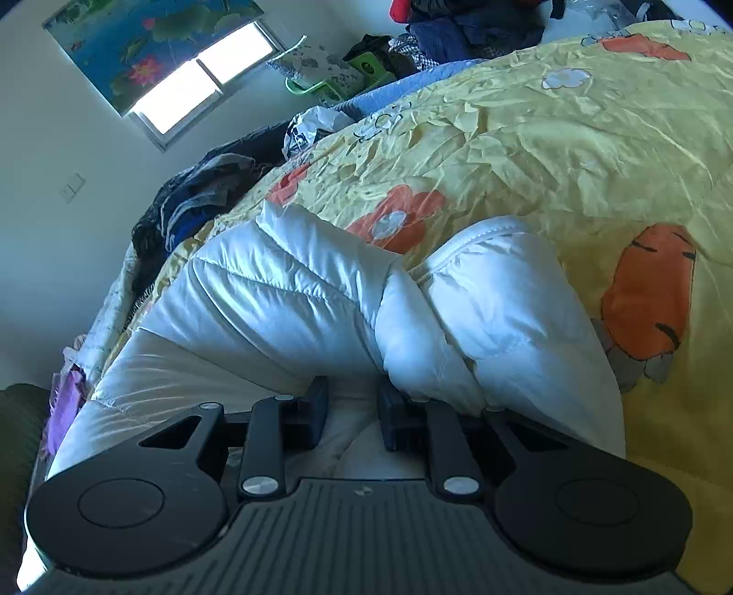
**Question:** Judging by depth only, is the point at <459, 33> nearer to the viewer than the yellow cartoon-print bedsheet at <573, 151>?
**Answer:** Nope

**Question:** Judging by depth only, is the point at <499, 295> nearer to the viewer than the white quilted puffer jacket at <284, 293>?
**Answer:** Yep

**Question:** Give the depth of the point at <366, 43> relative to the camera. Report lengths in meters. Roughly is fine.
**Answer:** 1.90 m

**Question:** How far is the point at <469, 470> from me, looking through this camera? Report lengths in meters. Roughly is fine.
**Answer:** 0.06 m

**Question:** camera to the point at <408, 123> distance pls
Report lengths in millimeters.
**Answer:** 398 mm

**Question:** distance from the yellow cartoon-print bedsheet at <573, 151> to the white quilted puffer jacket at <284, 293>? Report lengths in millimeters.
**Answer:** 217 mm

